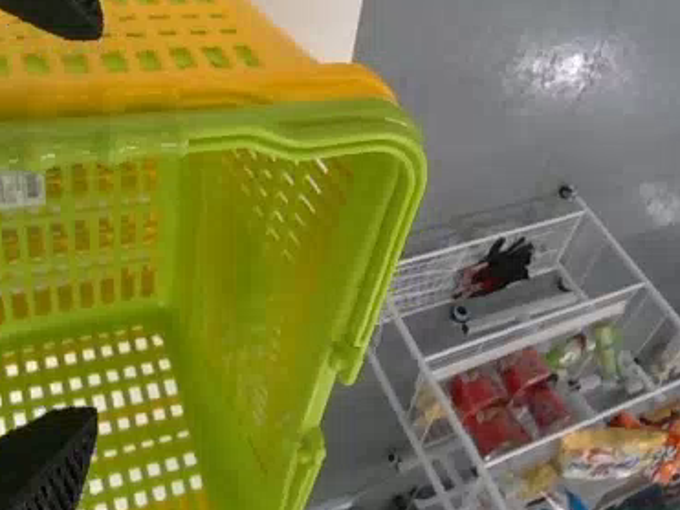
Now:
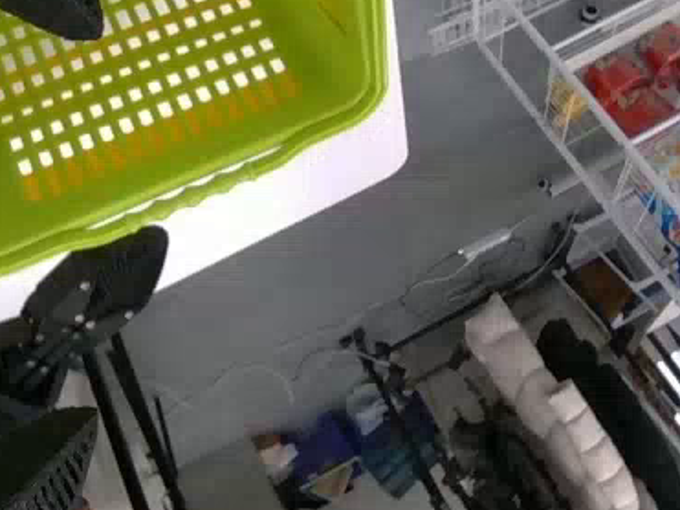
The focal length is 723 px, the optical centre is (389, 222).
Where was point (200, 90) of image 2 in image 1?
[119, 501]
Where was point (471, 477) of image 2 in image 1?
out of view
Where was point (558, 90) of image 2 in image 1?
[423, 396]
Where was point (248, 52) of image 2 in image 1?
[171, 465]
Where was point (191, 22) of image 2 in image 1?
[124, 424]
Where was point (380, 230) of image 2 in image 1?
hidden
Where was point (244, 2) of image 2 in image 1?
[177, 410]
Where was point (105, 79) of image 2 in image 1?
hidden
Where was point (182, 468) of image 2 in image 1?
out of view
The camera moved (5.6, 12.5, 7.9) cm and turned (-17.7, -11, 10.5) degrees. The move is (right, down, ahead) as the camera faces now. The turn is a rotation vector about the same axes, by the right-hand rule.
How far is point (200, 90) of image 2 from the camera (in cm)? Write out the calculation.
Match in image 1: (119, 501)
Lens distortion: small
With the camera's turn undone = (119, 501) rotated by (17.7, 11, -10.5) degrees = (311, 286)
Shift in y = 286 − 90 = 196 px
Pixels from centre = 286 − 222 = 64 px
Depth = (focal length × move down − pixels from centre × move ahead) ÷ shift = (723 × 12.5 − 64 × 7.9) ÷ 196 = (9037.5 − 505.6) ÷ 196 = 8531.9 ÷ 196 = 43.5 cm
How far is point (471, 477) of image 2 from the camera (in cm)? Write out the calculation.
Match in image 1: out of view, so can't triangulate
Depth by eye ≈ 309.3 cm
